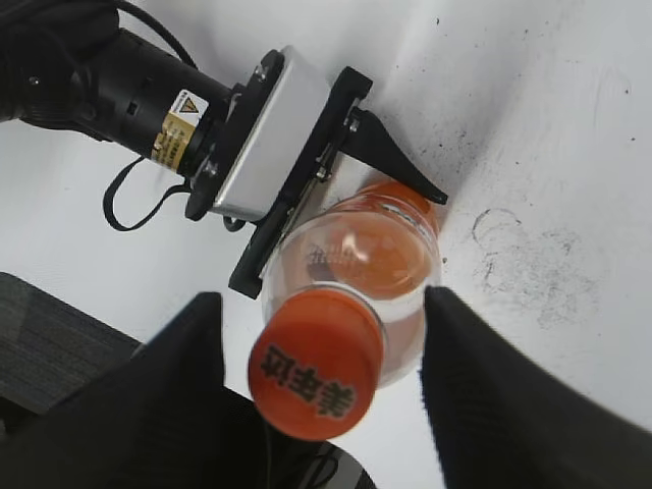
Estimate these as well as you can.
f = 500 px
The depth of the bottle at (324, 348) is 10 centimetres.
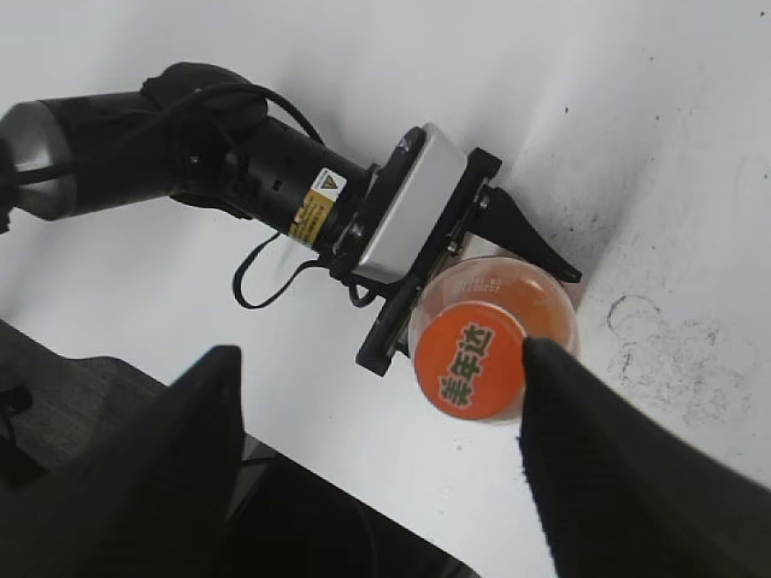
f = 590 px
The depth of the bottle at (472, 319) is 15 centimetres.
